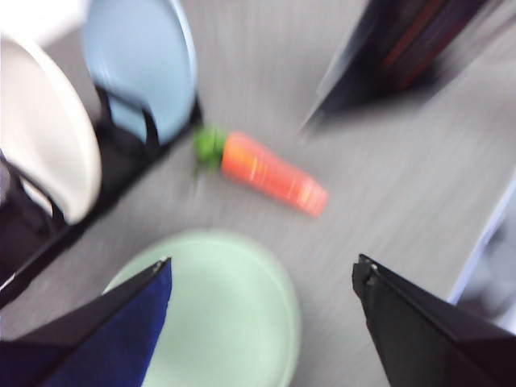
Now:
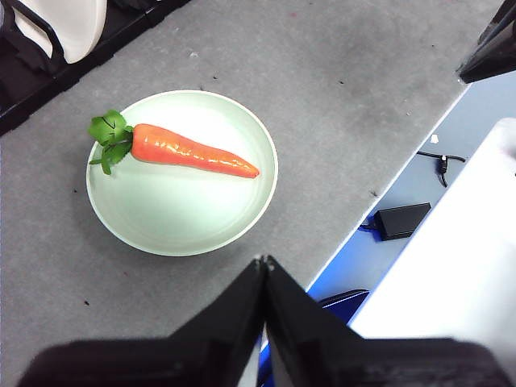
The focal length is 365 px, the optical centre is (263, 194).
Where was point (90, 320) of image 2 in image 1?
out of view
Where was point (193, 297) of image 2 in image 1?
out of view
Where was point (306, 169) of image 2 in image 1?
[333, 314]
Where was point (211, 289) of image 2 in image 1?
out of view
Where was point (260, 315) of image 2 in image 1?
on the gripper
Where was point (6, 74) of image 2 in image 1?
[11, 237]
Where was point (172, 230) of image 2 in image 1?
out of view
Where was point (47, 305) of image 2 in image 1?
out of view
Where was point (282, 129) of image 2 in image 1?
[299, 264]
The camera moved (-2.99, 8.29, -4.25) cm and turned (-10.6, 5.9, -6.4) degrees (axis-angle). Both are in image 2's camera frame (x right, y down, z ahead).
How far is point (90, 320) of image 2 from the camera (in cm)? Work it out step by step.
Same point in image 1: out of view, so can't triangulate
Depth by eye ≈ 34.6 cm
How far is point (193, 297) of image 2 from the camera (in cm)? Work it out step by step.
Same point in image 1: out of view, so can't triangulate
Depth by eye ≈ 36.0 cm
